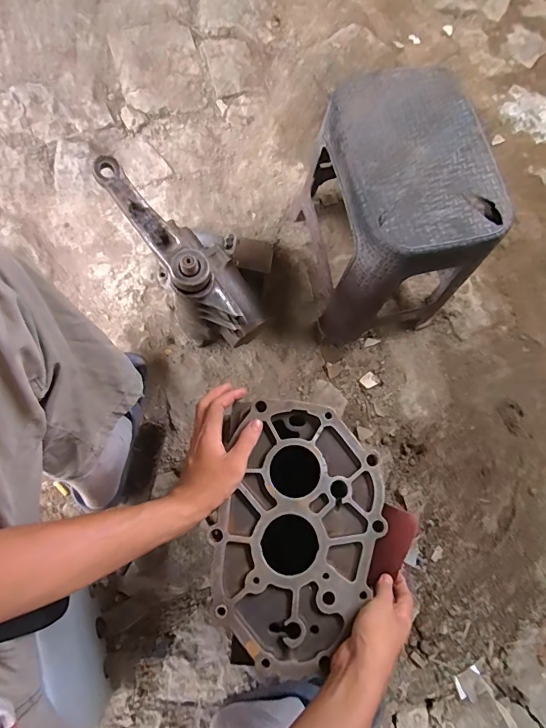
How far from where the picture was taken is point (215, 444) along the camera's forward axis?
1.467 ft

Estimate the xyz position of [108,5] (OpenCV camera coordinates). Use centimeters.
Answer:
(-35.6, -77.7, 90.4)

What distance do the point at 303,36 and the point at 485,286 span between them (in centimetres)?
69.3

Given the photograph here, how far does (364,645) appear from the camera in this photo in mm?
399

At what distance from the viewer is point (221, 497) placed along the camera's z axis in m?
0.431

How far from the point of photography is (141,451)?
0.646 m

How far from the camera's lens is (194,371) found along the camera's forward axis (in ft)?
2.400

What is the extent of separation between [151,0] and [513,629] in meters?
1.397

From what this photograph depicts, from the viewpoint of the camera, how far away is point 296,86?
907 millimetres

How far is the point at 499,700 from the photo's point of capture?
62.7 cm

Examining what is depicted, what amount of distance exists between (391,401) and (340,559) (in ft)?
1.188

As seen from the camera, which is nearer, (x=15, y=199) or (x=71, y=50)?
(x=15, y=199)

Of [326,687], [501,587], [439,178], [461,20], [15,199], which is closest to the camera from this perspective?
[326,687]

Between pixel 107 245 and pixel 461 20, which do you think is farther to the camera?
pixel 461 20

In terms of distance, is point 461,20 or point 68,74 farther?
point 461,20

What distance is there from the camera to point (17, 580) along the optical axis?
12.39 inches

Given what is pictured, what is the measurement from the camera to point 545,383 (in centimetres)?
77.5

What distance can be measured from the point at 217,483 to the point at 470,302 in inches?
24.49

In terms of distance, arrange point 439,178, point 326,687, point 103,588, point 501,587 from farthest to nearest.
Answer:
point 501,587 → point 103,588 → point 439,178 → point 326,687

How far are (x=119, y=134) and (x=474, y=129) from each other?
674 mm

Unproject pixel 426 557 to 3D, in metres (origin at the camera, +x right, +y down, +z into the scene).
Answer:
(0.256, 0.322, 0.694)

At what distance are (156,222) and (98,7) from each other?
0.771m

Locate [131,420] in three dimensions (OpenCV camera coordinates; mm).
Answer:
(-218, 87, 643)
